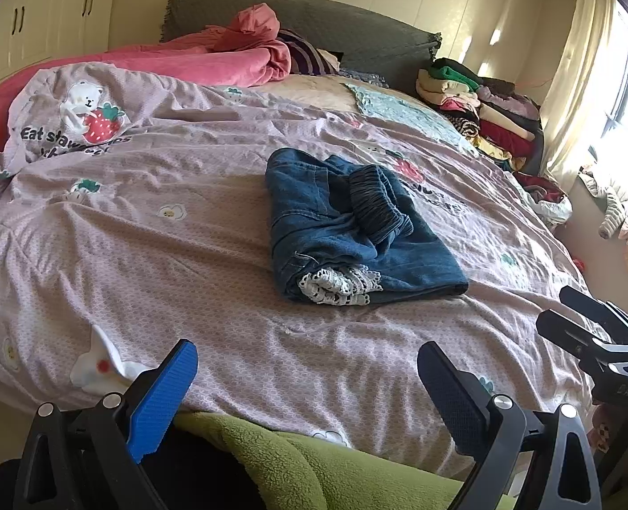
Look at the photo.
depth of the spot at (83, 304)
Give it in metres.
0.157 meters

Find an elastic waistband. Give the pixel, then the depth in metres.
(379, 204), 0.230 meters

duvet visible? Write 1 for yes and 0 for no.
1

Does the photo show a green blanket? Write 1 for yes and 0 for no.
1

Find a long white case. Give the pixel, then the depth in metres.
not in the image

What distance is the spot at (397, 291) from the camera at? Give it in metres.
0.222 meters

